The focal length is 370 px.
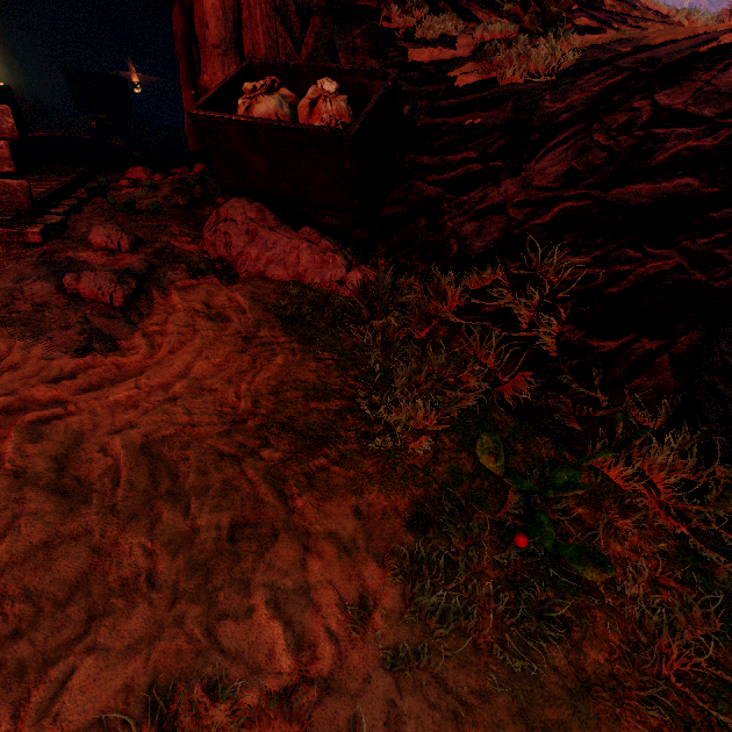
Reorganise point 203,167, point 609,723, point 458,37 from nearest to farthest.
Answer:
point 609,723
point 458,37
point 203,167

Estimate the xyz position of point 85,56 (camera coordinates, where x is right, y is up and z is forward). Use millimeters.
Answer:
(-11910, 13138, 15764)

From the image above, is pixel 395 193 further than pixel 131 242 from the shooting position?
Yes

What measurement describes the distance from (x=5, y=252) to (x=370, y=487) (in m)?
3.26

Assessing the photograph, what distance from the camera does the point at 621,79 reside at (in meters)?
2.86

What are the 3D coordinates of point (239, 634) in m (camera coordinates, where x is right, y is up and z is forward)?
(-0.41, -0.88, 1.22)

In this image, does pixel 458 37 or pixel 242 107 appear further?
pixel 458 37

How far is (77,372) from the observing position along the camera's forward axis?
2206 mm

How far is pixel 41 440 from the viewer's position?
1783 mm

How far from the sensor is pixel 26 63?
1209cm

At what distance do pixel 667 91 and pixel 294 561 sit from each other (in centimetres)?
380

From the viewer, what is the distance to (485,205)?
9.58 ft

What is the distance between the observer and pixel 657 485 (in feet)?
5.44

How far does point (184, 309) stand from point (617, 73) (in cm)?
383

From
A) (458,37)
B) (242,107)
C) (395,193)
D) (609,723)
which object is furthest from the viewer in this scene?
(458,37)

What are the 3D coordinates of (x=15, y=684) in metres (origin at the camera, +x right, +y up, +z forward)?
(-1.00, -0.91, 1.07)

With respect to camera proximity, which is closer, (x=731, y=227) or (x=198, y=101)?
(x=731, y=227)

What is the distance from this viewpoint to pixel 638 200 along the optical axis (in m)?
2.29

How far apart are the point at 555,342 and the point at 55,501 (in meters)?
2.64

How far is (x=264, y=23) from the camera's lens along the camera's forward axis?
358cm

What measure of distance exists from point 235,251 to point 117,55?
20.1 metres

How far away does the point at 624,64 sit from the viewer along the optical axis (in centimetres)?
298

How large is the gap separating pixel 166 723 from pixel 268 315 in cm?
216
